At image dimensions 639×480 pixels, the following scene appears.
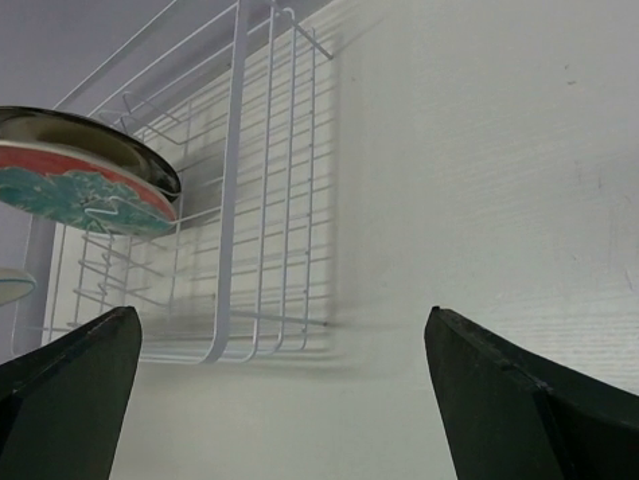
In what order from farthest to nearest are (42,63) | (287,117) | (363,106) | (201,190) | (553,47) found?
(42,63), (201,190), (287,117), (363,106), (553,47)

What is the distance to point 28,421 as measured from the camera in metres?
0.08

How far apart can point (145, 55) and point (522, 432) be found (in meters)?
0.55

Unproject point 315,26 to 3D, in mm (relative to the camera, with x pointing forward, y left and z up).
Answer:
(491, 4, 197)

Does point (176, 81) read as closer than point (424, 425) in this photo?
No

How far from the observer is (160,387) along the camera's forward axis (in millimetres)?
549

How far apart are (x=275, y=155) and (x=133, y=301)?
10.78 inches

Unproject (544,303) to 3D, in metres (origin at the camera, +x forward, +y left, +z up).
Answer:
(0.301, -0.124, -0.035)

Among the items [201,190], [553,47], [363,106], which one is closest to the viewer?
[553,47]

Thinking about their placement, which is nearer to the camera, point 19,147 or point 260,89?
point 19,147

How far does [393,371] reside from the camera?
0.36 m

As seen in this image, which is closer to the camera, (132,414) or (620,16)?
(620,16)

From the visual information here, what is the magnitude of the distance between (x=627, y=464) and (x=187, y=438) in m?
0.49

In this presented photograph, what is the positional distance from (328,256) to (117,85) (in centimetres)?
34.8

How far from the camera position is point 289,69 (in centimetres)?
50.6

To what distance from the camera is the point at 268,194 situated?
0.49m

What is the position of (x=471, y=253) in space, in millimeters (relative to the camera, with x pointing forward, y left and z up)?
(338, -94, -8)

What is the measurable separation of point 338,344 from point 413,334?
0.215 ft

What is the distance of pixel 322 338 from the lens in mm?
408

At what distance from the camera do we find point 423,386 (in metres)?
0.34

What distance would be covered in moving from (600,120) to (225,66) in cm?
39.9

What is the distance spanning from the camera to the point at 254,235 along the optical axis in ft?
1.61

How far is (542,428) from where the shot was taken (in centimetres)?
8.4
